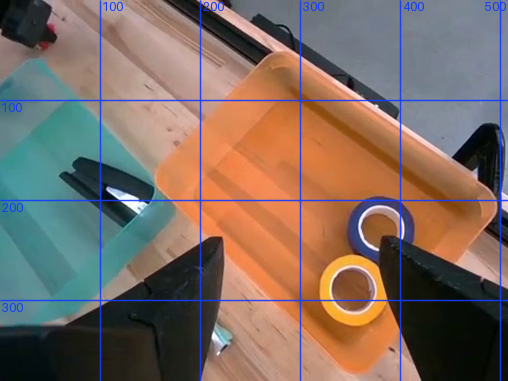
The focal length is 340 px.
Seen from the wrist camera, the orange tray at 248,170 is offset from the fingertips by 4.0 centimetres to the left.
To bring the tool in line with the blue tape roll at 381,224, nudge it right.
